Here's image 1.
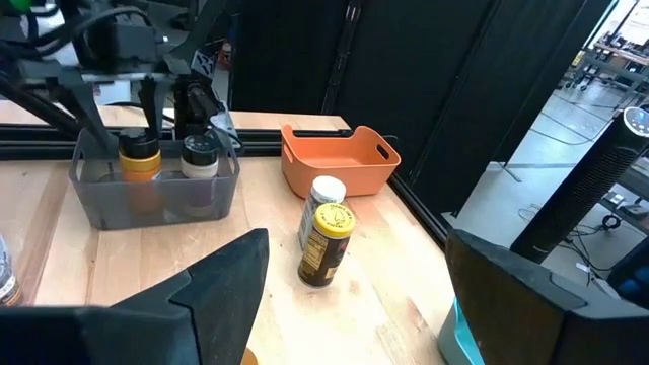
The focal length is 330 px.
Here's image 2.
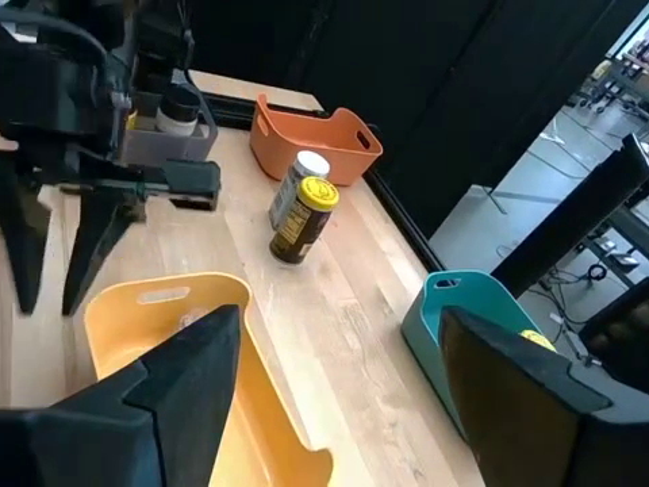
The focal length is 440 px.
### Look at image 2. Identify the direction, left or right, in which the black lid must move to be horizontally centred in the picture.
right

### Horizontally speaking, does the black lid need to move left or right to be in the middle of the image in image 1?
right

